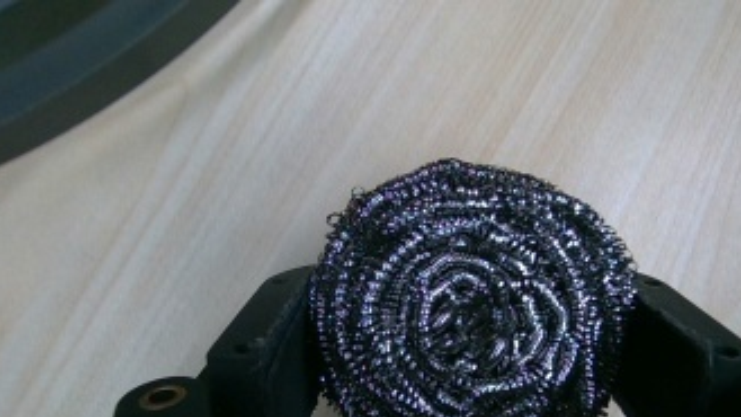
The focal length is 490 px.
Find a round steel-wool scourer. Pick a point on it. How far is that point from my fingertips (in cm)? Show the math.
Where the fingertips would meet: pixel (458, 303), depth ≈ 11.4 cm
Round steel-wool scourer: pixel (474, 294), depth ≈ 8.0 cm
Ahead = object depth - fingertip depth = 8.0 - 11.4 = -3.4 cm
Right of the fingertips ≈ 0.0 cm
Down from the fingertips ≈ -0.4 cm
Total distance = √(ahead² + right² + down²) = √((-3.4)² + 0.0² + (-0.4)²) = 3.4 cm
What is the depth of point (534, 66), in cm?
15.0
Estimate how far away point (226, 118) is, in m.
0.139
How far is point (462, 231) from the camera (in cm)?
8.1
